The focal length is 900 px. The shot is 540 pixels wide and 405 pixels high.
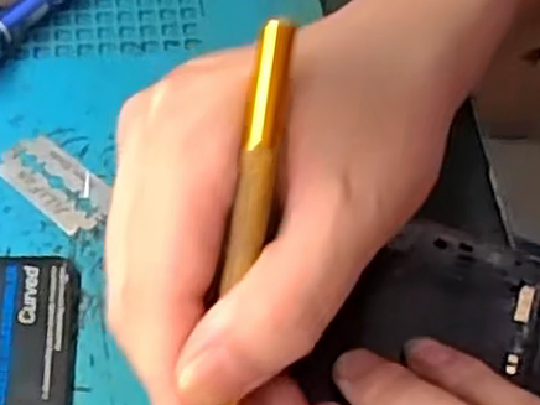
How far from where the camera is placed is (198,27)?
13.47 inches

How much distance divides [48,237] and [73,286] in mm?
21

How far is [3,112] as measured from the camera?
0.308 m

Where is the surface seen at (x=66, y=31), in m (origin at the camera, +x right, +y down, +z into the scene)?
(-0.076, -0.063, 0.333)

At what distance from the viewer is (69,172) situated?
29.6cm

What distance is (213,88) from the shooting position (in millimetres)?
208

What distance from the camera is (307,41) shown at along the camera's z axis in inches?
8.63

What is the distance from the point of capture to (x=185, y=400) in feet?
0.666

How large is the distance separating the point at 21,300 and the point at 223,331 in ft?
0.302

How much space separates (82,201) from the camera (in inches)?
11.45

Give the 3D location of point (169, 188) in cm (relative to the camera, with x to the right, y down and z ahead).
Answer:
(-2.3, -0.3, 20.6)

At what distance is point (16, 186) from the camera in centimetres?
29.2

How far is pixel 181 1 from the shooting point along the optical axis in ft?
1.139

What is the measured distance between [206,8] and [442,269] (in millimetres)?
137

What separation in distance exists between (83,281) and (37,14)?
110mm

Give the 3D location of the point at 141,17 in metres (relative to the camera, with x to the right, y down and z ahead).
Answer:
(-0.049, -0.069, 0.342)
